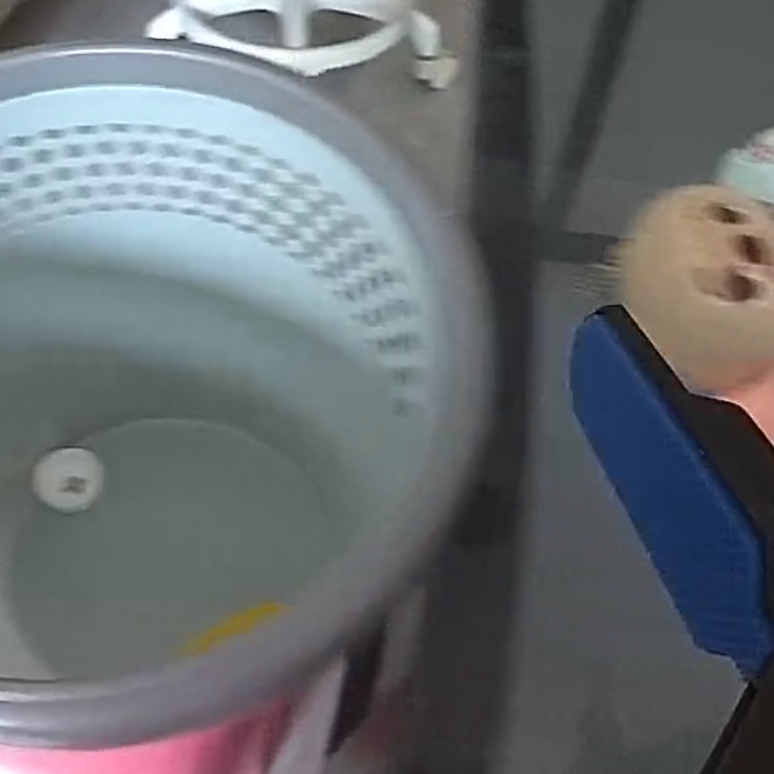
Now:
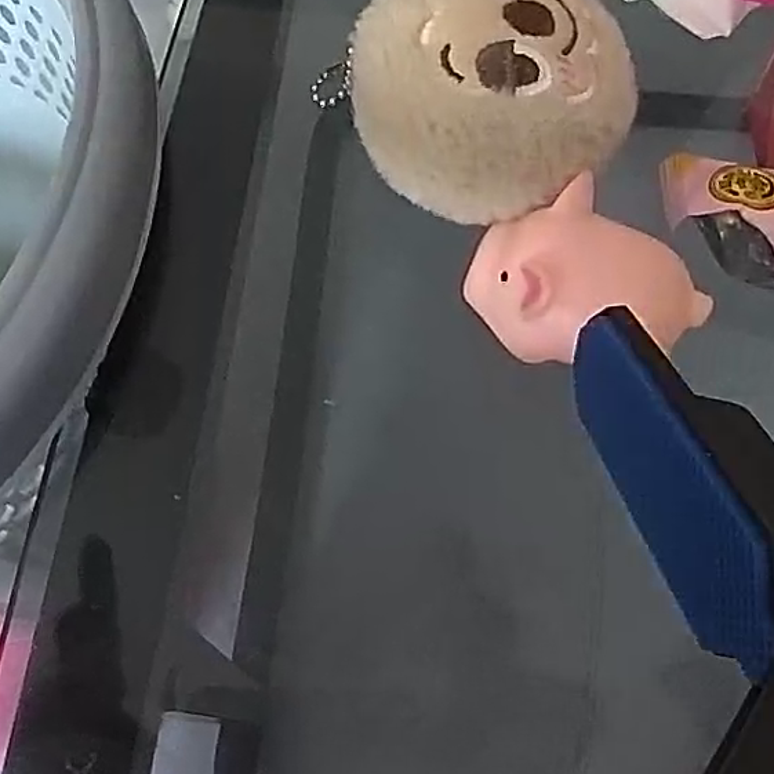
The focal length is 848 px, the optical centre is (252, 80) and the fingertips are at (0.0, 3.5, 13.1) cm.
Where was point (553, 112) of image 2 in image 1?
[766, 318]
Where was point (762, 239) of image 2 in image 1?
out of view
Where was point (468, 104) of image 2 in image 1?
[708, 311]
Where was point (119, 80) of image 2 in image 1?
[460, 286]
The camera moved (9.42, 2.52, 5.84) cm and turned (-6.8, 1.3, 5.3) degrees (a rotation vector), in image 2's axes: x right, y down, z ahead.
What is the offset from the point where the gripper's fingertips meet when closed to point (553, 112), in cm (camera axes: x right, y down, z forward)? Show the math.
Match in image 1: (766, 318)
Lens distortion: too large to triangulate
Depth by eye: about 16.8 cm
Right of the camera: about 6.3 cm
Down from the camera: about 0.7 cm
From the fingertips = (right, down, depth) - fingertips = (6.3, 0.7, 16.8) - (0.0, 3.5, 13.1) = (6.3, -2.8, 3.7) cm
Between the fingers? no
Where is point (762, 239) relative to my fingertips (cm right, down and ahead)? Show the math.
Match in image 1: out of view, so can't triangulate
Depth by eye: about 16.3 cm
Right of the camera: about 11.4 cm
Down from the camera: about 3.6 cm
From the fingertips = (right, down, depth) - fingertips = (11.4, 3.6, 16.3) - (0.0, 3.5, 13.1) = (11.4, 0.1, 3.2) cm
Between the fingers? no
